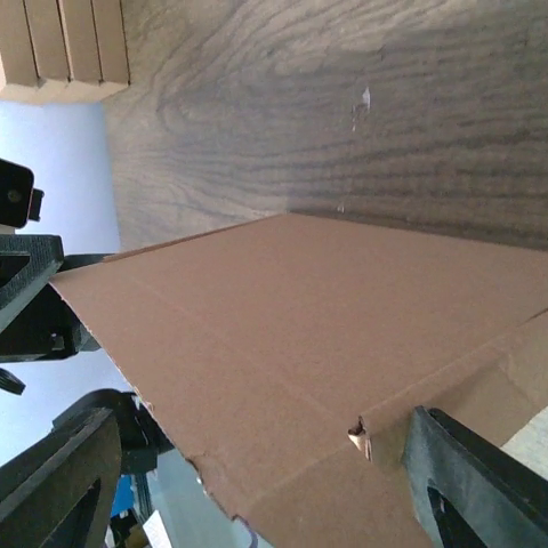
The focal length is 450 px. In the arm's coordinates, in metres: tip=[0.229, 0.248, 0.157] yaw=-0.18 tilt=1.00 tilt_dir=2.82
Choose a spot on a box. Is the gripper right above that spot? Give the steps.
Box: pixel (282, 343)
Going straight down, the gripper lands at: (263, 434)
Offset right in the picture ≈ -0.027 m, after correcting for the viewing angle (in raw pixels, the point is right of the landing spot)
Offset up in the picture ≈ 0.003 m
Picture right, in the arm's axes = (cos(yaw), sin(yaw)) = (cos(-0.18), sin(-0.18)) = (0.984, -0.179)
Picture up, in the arm's axes = (-sin(yaw), cos(yaw)) = (0.179, 0.984)
Move = offset right × picture right + offset up × picture up = -0.027 × (0.984, -0.179) + 0.003 × (0.179, 0.984) = (-0.026, 0.008) m
Goal = tip + move = (0.229, 0.248) + (-0.026, 0.008) = (0.203, 0.256) m
Length of the move = √((-0.026)² + 0.008²) = 0.027 m
Lined up (within 0.02 m)? 0.027 ≥ 0.02, so no
